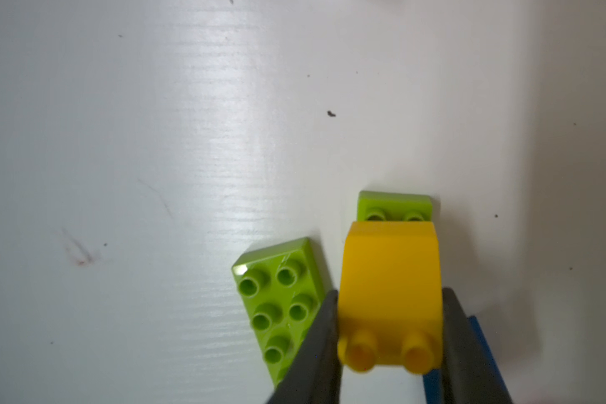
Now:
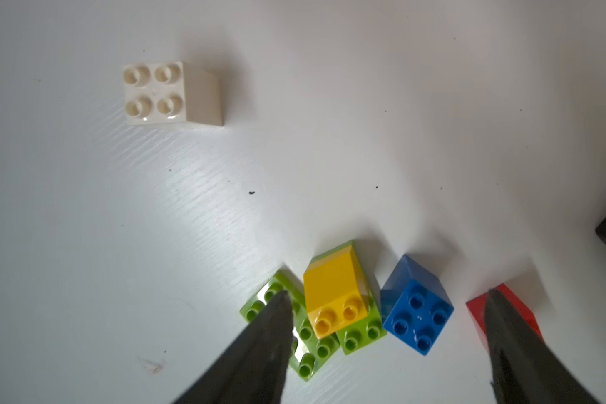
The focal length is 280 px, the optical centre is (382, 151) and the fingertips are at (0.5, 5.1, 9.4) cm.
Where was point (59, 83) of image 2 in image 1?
out of view
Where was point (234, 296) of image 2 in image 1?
[234, 233]
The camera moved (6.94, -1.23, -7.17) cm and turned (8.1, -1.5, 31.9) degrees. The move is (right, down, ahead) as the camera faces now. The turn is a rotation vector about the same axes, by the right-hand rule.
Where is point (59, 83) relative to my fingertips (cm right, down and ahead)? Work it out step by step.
In image 1: out of view, so can't triangulate
Estimated depth ≈ 17.7 cm
Right of the camera ≈ -20.4 cm
Down from the camera ≈ -4.1 cm
From the fingertips = (right, down, depth) - fingertips = (-20.4, -4.1, 17.7) - (0.5, 5.1, 9.4) = (-20.9, -9.2, 8.3) cm
Between the fingers? no
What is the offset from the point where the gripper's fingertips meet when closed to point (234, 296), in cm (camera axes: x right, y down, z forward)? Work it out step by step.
In image 1: (234, 233)
Lens distortion: small
Corrected for the turn = (234, 233) rotated by (-8.1, 1.5, -31.9) degrees = (313, 345)
Shift in x = 313 - 234 = 79 px
Pixels from centre = 313 - 382 = -69 px
Depth = (focal length × move right - pixels from centre × move ahead) / shift = (280 × 6.94 - (-69) × (-7.17)) / 79 = (1943.2 - 494.73) / 79 = 1448.47 / 79 = 18.3 cm
Right of the camera ≈ -9.7 cm
Down from the camera ≈ 8.8 cm
From the fingertips = (right, down, depth) - fingertips = (-9.7, 8.8, 18.3) - (0.5, 5.1, 9.4) = (-10.2, 3.7, 8.9) cm
Between the fingers? no
